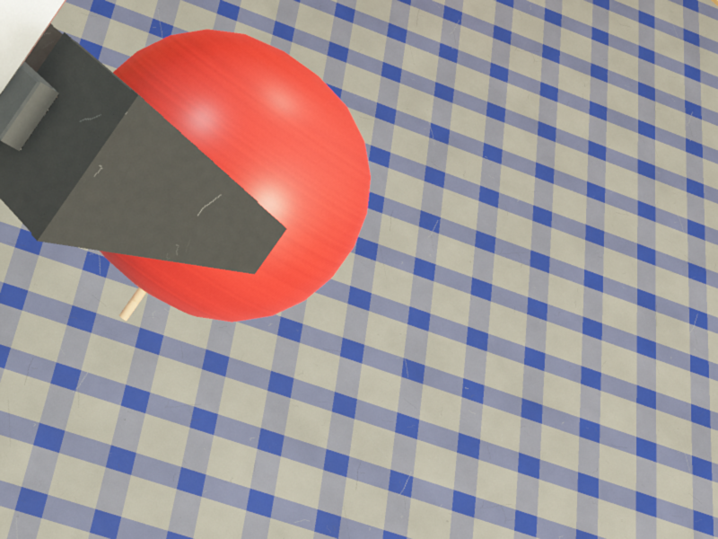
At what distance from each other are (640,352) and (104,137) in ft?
4.34

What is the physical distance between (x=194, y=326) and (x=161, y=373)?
2.35 inches

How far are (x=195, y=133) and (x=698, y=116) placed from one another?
4.955 ft

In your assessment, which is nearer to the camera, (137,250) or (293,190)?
(137,250)

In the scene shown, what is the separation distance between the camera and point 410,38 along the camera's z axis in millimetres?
1736

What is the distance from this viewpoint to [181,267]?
1.351 ft

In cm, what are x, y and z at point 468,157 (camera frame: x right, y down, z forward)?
(11.1, -11.2, 166.8)

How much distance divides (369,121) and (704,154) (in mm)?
407

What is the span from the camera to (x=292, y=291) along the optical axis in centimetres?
42.6

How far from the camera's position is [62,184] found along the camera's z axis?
33.0 centimetres

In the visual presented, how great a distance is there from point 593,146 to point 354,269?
1.191ft

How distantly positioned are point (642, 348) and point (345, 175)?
122.5 cm

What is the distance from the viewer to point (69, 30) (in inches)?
61.27

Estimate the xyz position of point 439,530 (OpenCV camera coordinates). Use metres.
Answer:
(0.068, 0.220, 1.397)

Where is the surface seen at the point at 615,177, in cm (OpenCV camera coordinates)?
(26.8, -9.6, 173.6)

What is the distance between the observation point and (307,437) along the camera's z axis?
139.8 centimetres

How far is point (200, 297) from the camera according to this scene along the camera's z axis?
16.55 inches

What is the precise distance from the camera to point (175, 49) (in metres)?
0.42

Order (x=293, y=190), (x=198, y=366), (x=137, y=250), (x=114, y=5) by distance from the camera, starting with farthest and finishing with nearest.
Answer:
(x=114, y=5) > (x=198, y=366) > (x=293, y=190) > (x=137, y=250)

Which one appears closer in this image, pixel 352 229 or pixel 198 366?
pixel 352 229

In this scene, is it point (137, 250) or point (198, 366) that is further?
point (198, 366)

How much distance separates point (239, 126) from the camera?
1.327 ft

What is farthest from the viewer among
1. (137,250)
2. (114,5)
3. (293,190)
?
(114,5)
